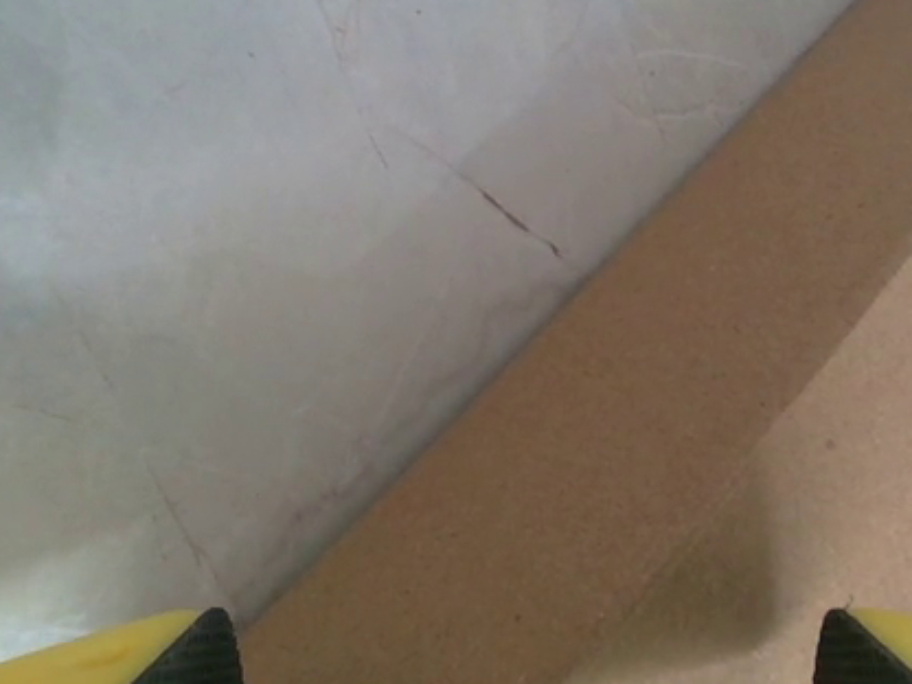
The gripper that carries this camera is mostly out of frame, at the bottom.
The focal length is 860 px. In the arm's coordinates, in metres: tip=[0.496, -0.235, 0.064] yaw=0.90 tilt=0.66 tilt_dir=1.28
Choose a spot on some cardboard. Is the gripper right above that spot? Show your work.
Cardboard: at (406, 660)
Going straight down, the gripper lands at: (525, 655)
Offset right in the image: about -0.009 m
Offset up in the image: about -0.001 m
Image right, in the arm's axes = (cos(yaw), sin(yaw)) = (cos(0.90), sin(0.90)) = (0.622, 0.783)
Image up, in the arm's axes = (-sin(yaw), cos(yaw)) = (-0.783, 0.622)
Move = offset right * image right + offset up * image up = -0.009 * (0.622, 0.783) + (-0.001) * (-0.783, 0.622) = (-0.005, -0.008) m
Target = tip + move = (0.496, -0.235) + (-0.005, -0.008) = (0.491, -0.243) m
Distance to move = sqrt((-0.005)^2 + (-0.008)^2) = 0.009 m
Lined up (within 0.02 m)? 0.009 < 0.02, so yes
